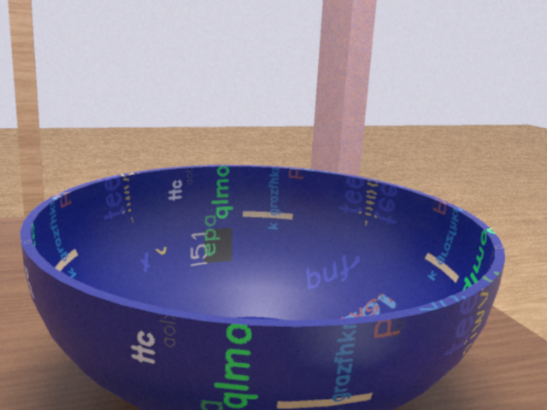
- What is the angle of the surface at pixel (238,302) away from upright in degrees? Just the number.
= 58
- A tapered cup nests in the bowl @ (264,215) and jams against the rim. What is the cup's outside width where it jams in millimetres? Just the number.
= 219
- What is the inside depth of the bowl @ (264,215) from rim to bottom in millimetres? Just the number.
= 84
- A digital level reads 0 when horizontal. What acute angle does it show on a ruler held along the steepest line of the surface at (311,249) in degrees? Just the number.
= 50
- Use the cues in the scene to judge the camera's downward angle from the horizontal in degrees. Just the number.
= 17
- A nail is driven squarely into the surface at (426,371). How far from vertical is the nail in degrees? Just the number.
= 71
